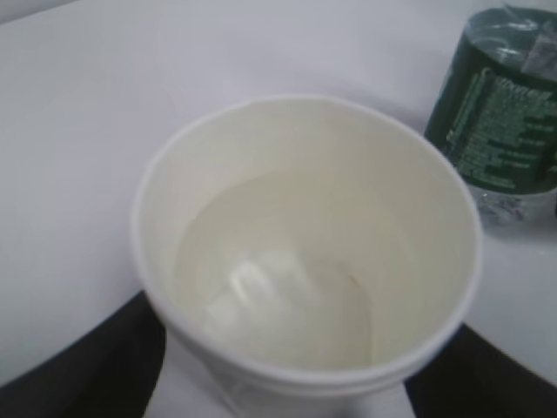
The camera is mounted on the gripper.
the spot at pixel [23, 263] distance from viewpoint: 16.8 cm.
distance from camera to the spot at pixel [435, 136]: 18.2 cm.
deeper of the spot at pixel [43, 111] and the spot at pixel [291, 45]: The spot at pixel [291, 45].
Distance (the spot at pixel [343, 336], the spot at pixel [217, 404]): 4.6 cm.
